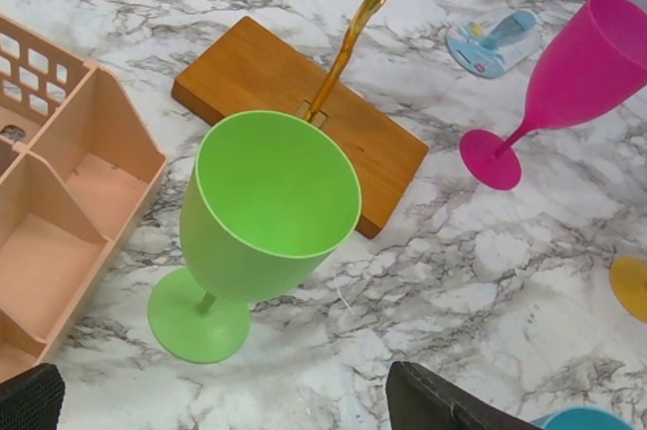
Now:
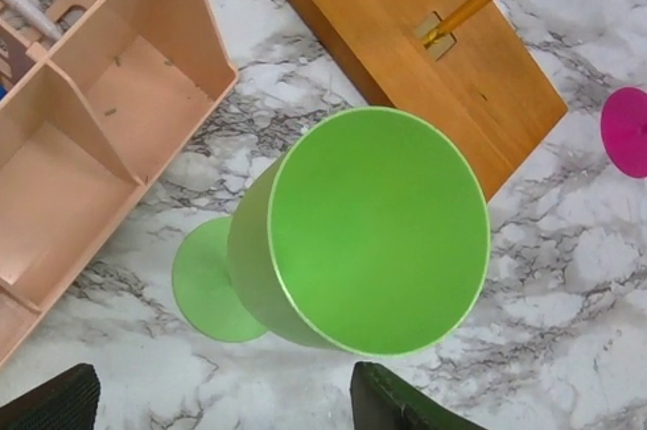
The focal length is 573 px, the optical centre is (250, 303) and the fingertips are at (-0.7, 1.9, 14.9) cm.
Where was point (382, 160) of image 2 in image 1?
[275, 154]
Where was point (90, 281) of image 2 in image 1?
[82, 333]
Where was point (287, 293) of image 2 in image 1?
[240, 239]
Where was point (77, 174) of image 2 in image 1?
[57, 246]
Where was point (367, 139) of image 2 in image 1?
[260, 136]
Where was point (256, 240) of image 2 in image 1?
[200, 215]
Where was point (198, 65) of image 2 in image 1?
[136, 160]
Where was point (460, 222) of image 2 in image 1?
[346, 198]
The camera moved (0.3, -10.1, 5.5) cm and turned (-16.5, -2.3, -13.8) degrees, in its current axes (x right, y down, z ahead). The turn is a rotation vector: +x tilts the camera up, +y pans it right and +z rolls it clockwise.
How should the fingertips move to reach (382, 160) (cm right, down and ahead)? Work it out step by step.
In image 1: (275, 154)
Lens distortion: small
Without the rotation = (275, 154) rotated by (16.5, 2.3, 13.8) degrees = (364, -26)
Disparity in y = -26 - 160 = -186 px
Pixels from centre = -26 - 303 = -329 px
Depth = (focal length * move down - pixels from centre * move ahead) / disparity = (573 * (-10.1) - (-329) * 5.5) / (-186) = (-5787.3 - (-1809.5)) / (-186) = -3977.8 / (-186) = 21.4 cm
Right of the camera = (x - centre x) * depth / focal length = (382 - 250) * 21.4 / 573 = 4.9 cm
Down from the camera = (y - centre y) * depth / focal length = (160 - 303) * 21.4 / 573 = -5.3 cm
From the fingertips = (right, down, depth) - fingertips = (4.9, -5.3, 21.4) - (-0.7, 1.9, 14.9) = (5.6, -7.2, 6.5) cm
Between the fingers? no
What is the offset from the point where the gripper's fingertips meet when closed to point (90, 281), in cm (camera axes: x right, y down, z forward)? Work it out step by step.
In image 1: (82, 333)
Lens distortion: small
Without the rotation = (82, 333) rotated by (16.5, 2.3, 13.8) degrees = (119, 128)
Disparity in y = 128 - 281 = -153 px
Pixels from centre = 128 - 303 = -175 px
Depth = (focal length * move down - pixels from centre * move ahead) / disparity = (573 * (-10.1) - (-175) * 5.5) / (-153) = (-5787.3 - (-962.5)) / (-153) = -4824.8 / (-153) = 31.5 cm
Right of the camera = (x - centre x) * depth / focal length = (90 - 250) * 31.5 / 573 = -8.8 cm
Down from the camera = (y - centre y) * depth / focal length = (281 - 303) * 31.5 / 573 = -1.2 cm
From the fingertips = (right, down, depth) - fingertips = (-8.8, -1.2, 31.5) - (-0.7, 1.9, 14.9) = (-8.1, -3.1, 16.6) cm
Between the fingers? no
